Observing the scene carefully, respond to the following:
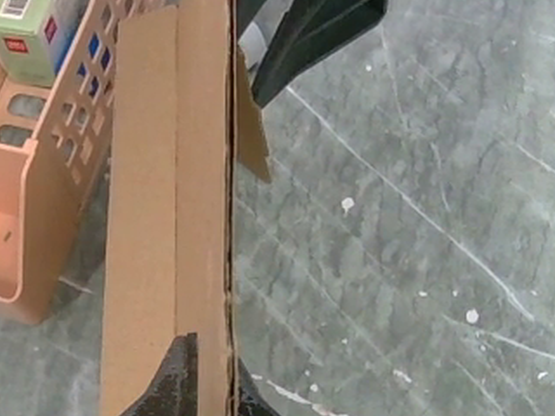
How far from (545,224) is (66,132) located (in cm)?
27.4

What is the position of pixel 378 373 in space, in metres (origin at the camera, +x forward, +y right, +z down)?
(0.364, 0.054, 0.089)

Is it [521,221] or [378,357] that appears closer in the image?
[378,357]

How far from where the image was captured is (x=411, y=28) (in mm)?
465

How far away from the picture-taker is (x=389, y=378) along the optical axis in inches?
14.28

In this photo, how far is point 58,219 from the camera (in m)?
0.362

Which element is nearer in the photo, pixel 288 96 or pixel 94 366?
pixel 94 366

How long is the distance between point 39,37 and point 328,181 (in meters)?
0.187

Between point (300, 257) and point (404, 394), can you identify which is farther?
point (300, 257)

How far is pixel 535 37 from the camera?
0.465 metres

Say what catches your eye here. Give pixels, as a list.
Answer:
- paper box (203, 113)

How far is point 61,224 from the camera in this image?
366 millimetres

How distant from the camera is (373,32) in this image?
463 millimetres

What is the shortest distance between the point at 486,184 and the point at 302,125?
0.377 ft

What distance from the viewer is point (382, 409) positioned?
35.5 cm

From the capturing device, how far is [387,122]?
17.05 inches

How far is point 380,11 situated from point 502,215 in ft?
0.468

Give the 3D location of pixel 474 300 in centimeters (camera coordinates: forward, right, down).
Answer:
(38.4, 10.8, 5.2)
